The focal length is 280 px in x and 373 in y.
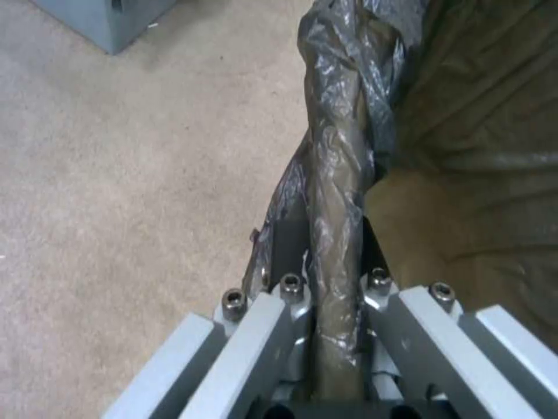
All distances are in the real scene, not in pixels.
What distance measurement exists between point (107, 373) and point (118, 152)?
0.251m

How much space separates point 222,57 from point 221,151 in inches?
7.79

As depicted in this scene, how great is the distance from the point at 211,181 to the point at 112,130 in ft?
0.560

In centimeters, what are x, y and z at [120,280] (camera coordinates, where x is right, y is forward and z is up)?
(-21.1, 37.6, -6.7)

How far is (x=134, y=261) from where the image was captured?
392 mm

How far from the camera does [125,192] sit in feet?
1.402

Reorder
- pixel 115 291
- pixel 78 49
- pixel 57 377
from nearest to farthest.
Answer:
pixel 57 377, pixel 115 291, pixel 78 49

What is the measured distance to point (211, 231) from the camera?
447mm

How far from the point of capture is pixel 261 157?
54.7cm

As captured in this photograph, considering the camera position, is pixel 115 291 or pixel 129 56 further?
pixel 129 56

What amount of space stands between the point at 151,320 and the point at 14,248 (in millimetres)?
181

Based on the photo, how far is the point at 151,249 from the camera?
1.330 feet

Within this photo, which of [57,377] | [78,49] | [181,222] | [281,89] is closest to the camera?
[57,377]

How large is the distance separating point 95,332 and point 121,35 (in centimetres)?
39.5

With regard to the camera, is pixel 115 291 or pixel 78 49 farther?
pixel 78 49

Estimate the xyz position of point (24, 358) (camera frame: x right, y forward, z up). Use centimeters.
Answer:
(-28.3, 31.4, -12.0)

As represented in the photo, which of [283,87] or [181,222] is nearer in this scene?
[181,222]

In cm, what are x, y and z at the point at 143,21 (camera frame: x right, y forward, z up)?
(-26.0, 54.3, 27.5)

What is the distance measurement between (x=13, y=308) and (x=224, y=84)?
16.98 inches

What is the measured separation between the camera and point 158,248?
1.339ft

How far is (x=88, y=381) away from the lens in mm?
323

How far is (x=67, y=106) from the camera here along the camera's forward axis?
456 millimetres

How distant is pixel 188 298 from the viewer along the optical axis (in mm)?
392
